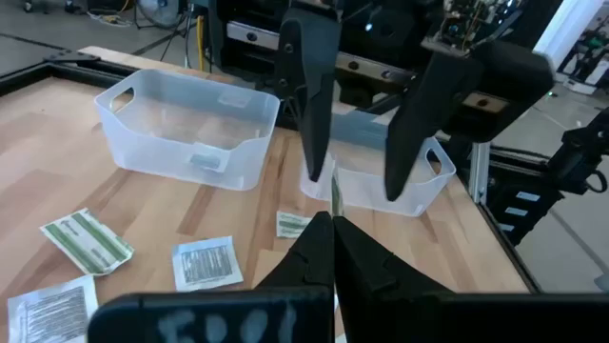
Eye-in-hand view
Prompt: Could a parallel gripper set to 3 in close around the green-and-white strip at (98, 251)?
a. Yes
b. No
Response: a

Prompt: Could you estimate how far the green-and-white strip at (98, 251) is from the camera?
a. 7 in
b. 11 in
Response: b

